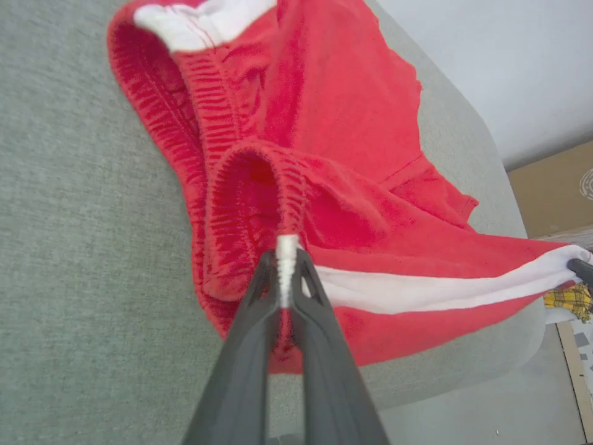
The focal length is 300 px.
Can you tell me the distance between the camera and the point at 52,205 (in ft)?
0.377

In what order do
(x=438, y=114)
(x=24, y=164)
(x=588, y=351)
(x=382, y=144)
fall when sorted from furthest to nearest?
(x=588, y=351) → (x=438, y=114) → (x=382, y=144) → (x=24, y=164)

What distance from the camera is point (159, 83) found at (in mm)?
135

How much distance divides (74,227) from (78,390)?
0.065 metres

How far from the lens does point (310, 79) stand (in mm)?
194

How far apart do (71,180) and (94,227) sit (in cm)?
2.1

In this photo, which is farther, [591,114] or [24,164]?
[591,114]

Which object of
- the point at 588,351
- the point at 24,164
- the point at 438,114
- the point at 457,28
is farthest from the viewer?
the point at 588,351

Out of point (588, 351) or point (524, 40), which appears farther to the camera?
point (588, 351)

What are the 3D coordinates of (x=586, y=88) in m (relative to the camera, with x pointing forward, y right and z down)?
(0.763, 0.751, -0.350)

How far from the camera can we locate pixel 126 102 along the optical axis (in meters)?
0.139

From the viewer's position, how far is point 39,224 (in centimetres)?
11.1

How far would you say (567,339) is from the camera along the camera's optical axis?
1884 mm

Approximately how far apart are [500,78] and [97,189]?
2.953ft

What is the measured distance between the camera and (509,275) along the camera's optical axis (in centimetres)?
22.5

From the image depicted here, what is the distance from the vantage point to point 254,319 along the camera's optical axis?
0.073 meters

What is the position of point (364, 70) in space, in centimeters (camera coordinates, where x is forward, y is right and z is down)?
(24.6, 5.4, -12.1)

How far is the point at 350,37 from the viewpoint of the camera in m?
0.239

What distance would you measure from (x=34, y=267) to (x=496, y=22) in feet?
2.691

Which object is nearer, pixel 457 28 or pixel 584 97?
pixel 457 28

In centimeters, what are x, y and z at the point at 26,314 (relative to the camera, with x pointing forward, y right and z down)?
(10.6, -9.8, 3.3)

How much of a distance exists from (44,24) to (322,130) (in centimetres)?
14.7
